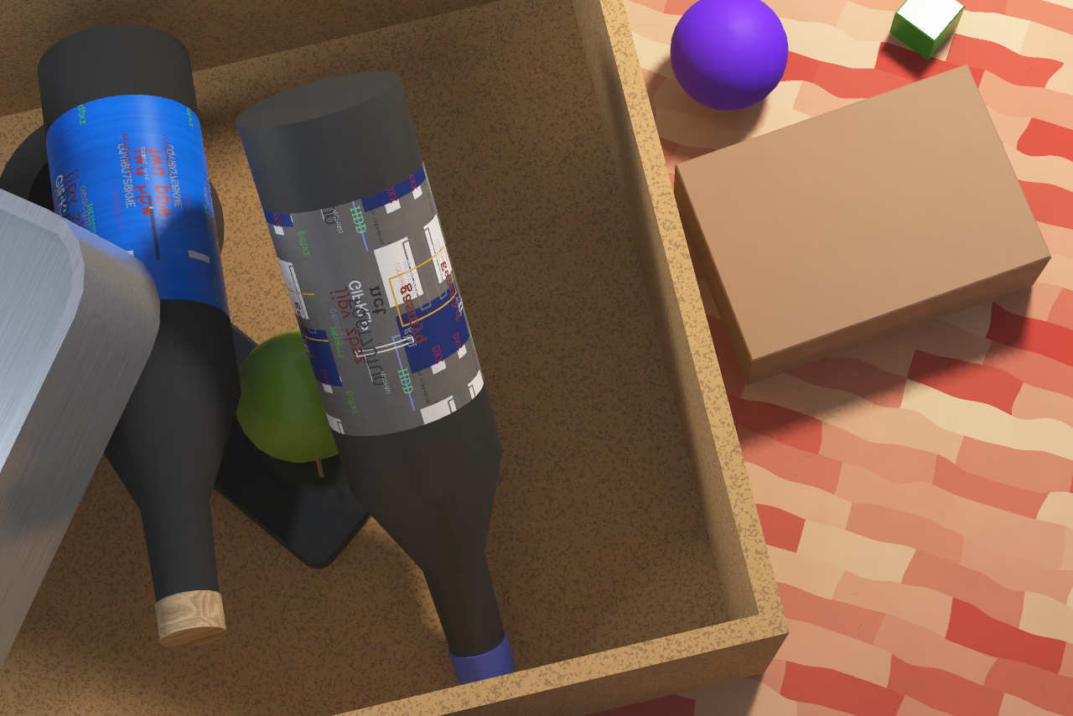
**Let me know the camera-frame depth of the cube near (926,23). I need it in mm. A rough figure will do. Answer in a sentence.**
The distance between the lens and the cube near (926,23) is 1066 mm.

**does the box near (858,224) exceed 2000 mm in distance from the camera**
no

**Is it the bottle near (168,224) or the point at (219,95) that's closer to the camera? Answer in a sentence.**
Between the point at (219,95) and the bottle near (168,224), the nearer to the camera turns out to be the bottle near (168,224).

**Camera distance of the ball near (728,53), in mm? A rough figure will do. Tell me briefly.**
The ball near (728,53) is at a depth of 1032 mm.

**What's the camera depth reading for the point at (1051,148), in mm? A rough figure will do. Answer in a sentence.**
From the lens, the point at (1051,148) is about 1073 mm away.

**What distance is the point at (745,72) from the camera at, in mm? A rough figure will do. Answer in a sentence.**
The range from the camera to the point at (745,72) is 1036 mm.

